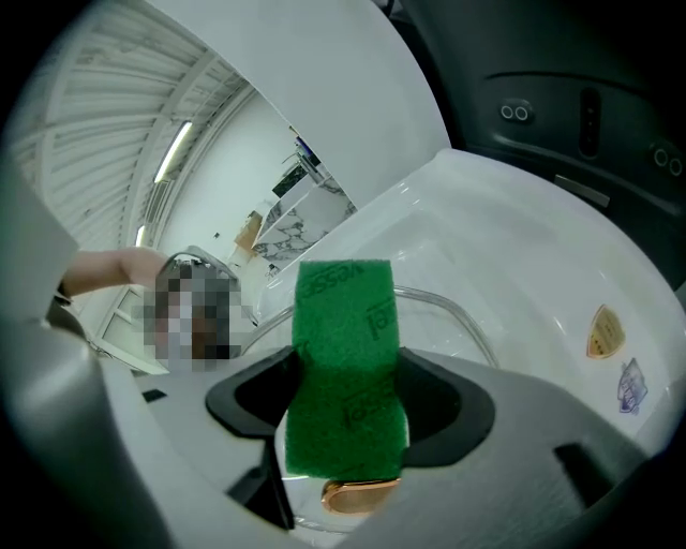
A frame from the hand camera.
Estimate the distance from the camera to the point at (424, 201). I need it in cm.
roughly 21.7 centimetres
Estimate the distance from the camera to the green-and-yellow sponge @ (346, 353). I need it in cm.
roughly 8.3 centimetres
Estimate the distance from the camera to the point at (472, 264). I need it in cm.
roughly 16.4 centimetres
